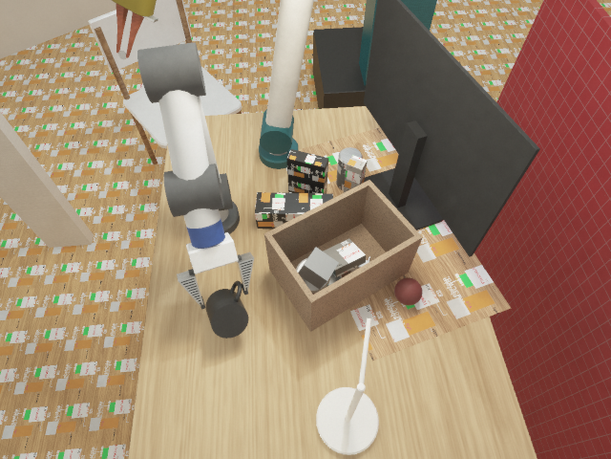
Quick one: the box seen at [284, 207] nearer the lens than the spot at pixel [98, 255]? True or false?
True.

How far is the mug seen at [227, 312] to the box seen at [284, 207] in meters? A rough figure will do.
A straight line from the mug seen at [227, 312] to the box seen at [284, 207] would be 0.3 m long.

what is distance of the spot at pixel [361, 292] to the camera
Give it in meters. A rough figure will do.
The spot at pixel [361, 292] has a depth from the camera of 1.0 m.

